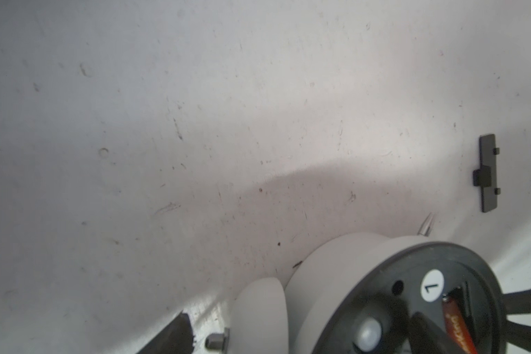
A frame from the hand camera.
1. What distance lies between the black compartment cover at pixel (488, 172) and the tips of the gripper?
My estimate: 19.6 cm.
